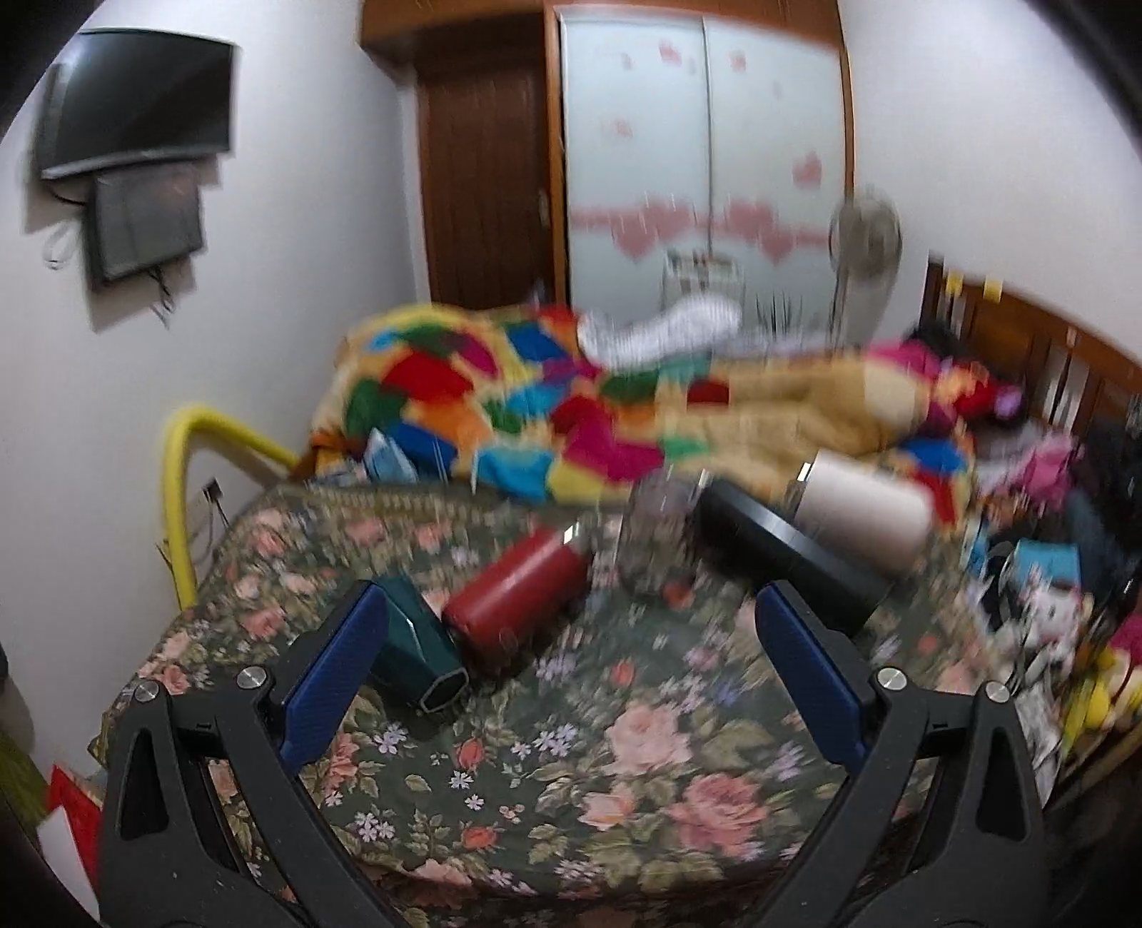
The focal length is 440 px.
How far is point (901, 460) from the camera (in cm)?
60.7
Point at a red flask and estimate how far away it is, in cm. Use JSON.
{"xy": [493, 617], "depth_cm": 28.5}
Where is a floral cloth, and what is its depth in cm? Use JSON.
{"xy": [644, 759], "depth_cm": 23.8}
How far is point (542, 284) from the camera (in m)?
2.575
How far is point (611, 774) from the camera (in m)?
0.230
